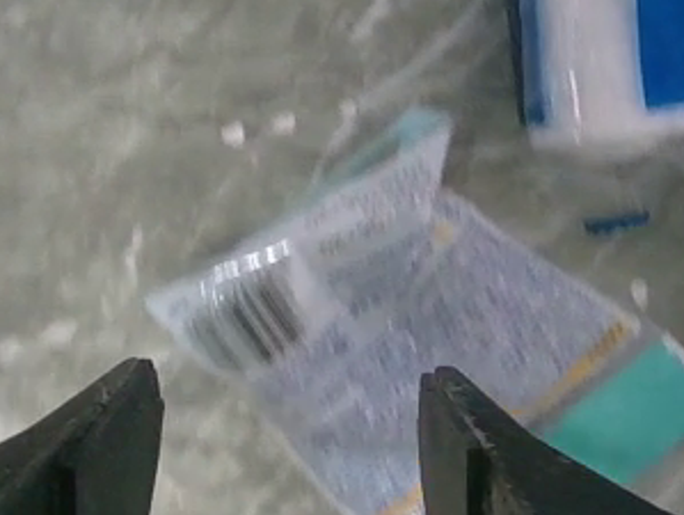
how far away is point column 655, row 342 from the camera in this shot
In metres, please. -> roughly 0.187 metres
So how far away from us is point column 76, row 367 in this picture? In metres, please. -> roughly 0.190 metres
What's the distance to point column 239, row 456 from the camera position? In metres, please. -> roughly 0.194 metres
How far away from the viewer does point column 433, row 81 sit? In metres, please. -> roughly 0.187 metres
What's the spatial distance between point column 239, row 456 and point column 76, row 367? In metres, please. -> roughly 0.040 metres
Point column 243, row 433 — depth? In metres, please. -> roughly 0.194 metres
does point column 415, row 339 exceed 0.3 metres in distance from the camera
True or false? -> false
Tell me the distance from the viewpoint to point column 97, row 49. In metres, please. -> roughly 0.182 metres
